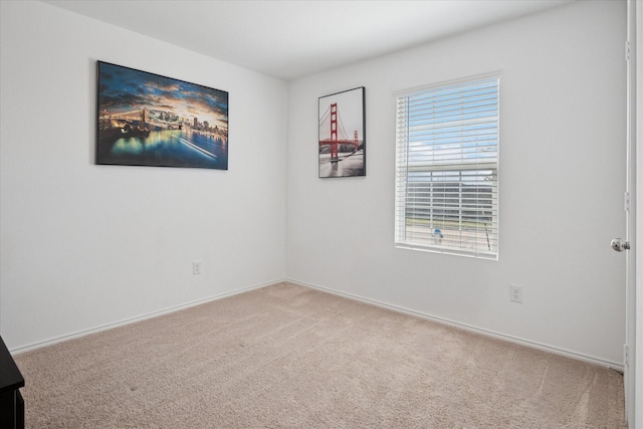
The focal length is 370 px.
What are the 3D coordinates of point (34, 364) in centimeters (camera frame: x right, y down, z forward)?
(-177, 92, 230)

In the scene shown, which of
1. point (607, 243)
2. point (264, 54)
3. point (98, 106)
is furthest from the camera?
point (264, 54)

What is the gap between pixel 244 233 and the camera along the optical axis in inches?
153

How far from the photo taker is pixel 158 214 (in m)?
3.19

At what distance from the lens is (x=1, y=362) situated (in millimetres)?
1247

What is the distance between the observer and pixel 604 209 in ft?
7.57

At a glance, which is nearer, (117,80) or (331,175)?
(117,80)

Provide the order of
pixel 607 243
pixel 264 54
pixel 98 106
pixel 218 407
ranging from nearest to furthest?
pixel 218 407 < pixel 607 243 < pixel 98 106 < pixel 264 54

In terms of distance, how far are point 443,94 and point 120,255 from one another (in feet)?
9.54

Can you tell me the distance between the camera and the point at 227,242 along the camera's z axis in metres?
3.73

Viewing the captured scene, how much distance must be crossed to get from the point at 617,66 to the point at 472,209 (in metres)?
1.23

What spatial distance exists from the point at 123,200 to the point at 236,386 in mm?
1783

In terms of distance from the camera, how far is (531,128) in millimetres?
2570

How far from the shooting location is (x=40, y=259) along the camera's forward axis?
256 cm

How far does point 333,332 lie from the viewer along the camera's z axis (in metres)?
2.86

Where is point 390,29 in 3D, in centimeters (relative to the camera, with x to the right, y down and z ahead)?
(53, -142, 285)

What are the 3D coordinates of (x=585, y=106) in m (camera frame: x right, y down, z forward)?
(1.67, -0.68, 2.35)

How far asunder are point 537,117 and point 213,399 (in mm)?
2679

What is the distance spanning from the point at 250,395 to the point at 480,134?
2.39 m

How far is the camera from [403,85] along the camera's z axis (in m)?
3.25

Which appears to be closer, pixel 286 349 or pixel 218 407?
pixel 218 407

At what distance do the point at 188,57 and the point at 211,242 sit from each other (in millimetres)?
1703

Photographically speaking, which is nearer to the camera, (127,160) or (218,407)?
(218,407)
